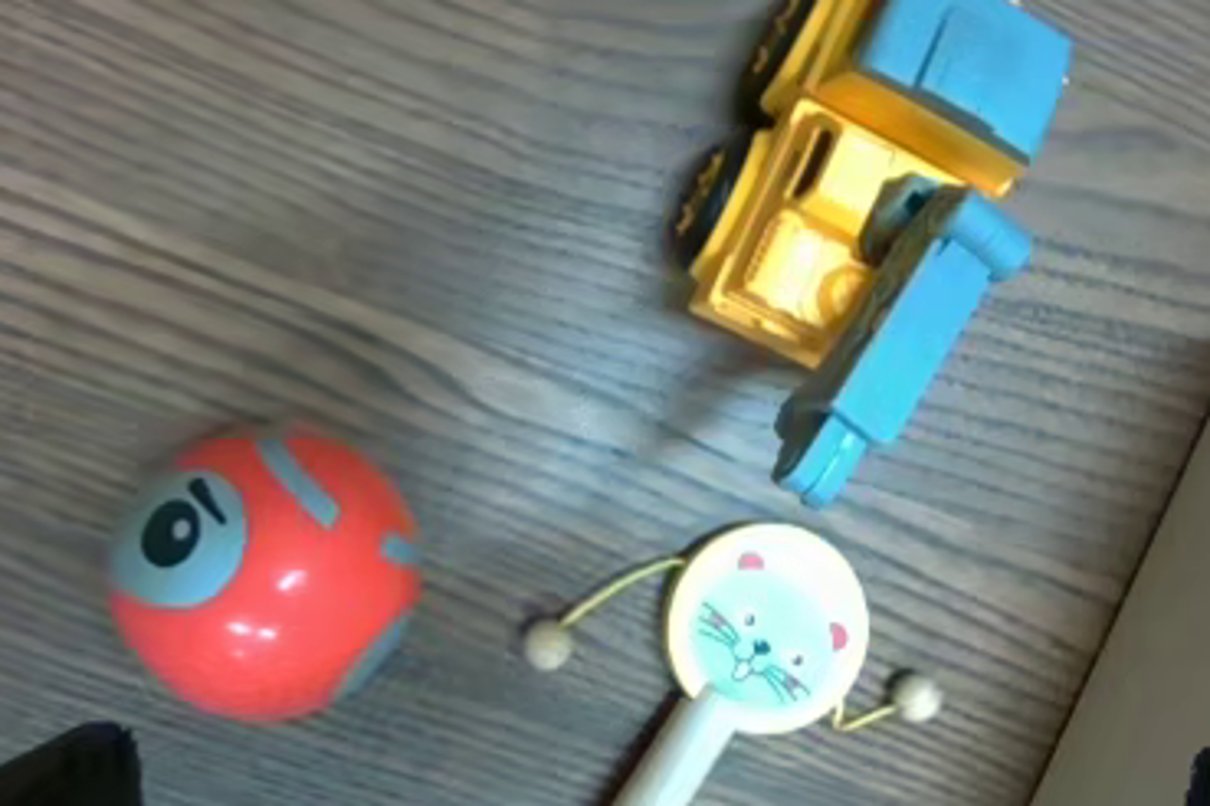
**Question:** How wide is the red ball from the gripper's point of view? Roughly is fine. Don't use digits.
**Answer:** two inches

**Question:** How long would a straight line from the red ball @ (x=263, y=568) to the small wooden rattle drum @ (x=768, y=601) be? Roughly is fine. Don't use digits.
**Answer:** five inches

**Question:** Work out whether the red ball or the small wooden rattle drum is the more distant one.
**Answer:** the small wooden rattle drum

